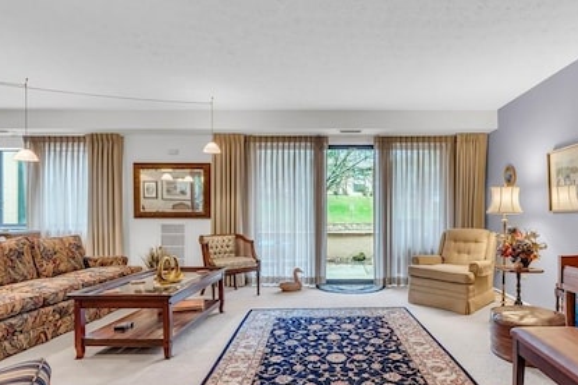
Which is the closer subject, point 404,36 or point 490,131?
point 404,36

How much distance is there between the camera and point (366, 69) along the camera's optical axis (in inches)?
148

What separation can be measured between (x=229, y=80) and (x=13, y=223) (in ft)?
15.4

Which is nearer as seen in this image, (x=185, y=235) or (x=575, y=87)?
(x=575, y=87)

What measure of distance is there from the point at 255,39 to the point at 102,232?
14.2 ft

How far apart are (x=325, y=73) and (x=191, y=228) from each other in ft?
11.3

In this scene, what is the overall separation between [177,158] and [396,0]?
4534 mm

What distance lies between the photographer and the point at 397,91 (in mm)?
4426

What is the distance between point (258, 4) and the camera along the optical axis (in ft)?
8.90

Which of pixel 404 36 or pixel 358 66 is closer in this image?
pixel 404 36

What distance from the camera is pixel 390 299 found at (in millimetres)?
4754

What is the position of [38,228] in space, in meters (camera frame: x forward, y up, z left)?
(6.37, -0.58, 3.84)

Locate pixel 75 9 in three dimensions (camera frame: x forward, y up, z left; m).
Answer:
(2.95, 1.31, 1.50)

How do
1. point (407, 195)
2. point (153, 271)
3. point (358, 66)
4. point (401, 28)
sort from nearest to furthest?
point (401, 28) < point (358, 66) < point (153, 271) < point (407, 195)

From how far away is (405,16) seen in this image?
2.70 meters

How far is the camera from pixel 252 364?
2.88 m

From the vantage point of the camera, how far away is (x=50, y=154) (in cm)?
641

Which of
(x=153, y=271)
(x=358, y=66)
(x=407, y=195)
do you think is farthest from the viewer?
(x=407, y=195)

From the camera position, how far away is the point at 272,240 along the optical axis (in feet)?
19.5

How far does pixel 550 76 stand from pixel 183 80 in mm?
4068

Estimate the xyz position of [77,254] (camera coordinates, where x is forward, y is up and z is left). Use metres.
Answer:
(5.00, -0.79, 2.59)

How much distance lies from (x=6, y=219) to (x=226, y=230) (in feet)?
11.7

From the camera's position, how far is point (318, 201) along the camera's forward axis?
581 cm
